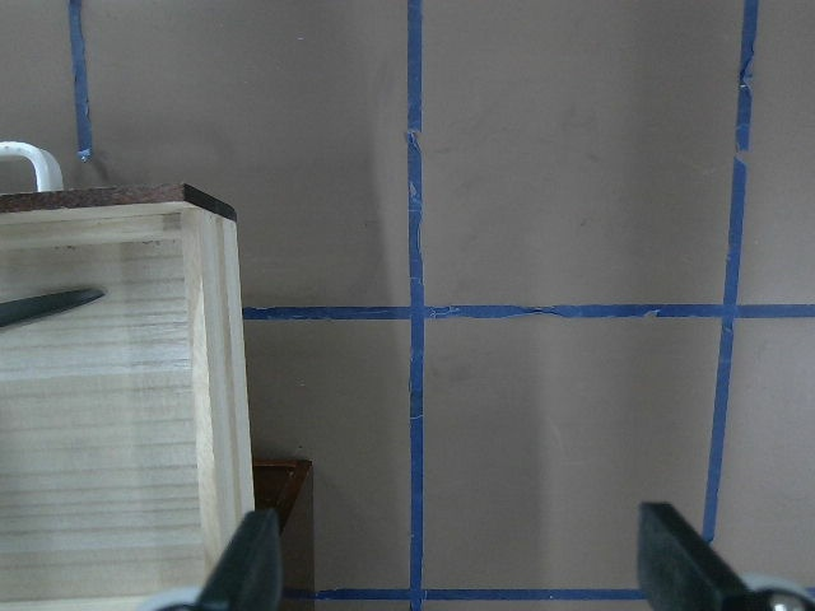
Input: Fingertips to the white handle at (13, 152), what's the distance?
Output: 306 millimeters
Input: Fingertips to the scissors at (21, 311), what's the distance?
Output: 302 millimeters
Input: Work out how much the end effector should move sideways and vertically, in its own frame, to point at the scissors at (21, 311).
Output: left by 237 millimeters, up by 39 millimeters
